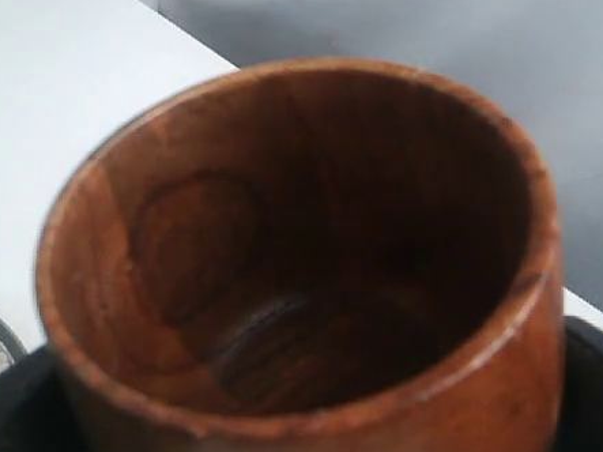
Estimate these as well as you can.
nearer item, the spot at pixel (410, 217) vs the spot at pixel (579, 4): The spot at pixel (410, 217).
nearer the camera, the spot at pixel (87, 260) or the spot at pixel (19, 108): The spot at pixel (87, 260).
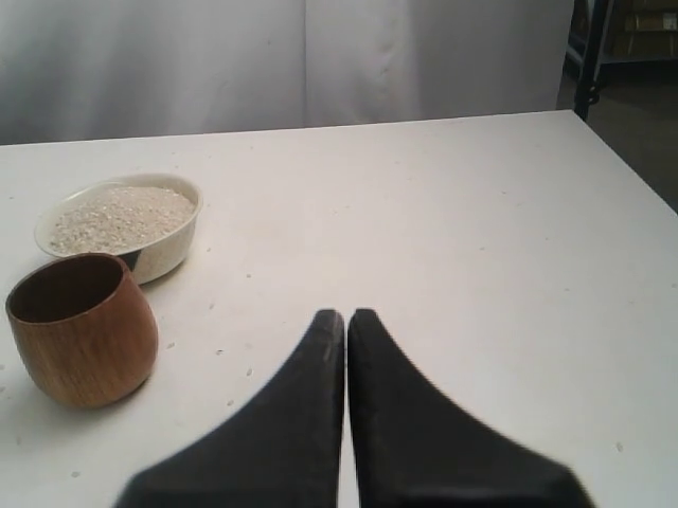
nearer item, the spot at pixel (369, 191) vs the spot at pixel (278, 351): The spot at pixel (278, 351).
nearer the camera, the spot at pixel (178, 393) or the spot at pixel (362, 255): The spot at pixel (178, 393).
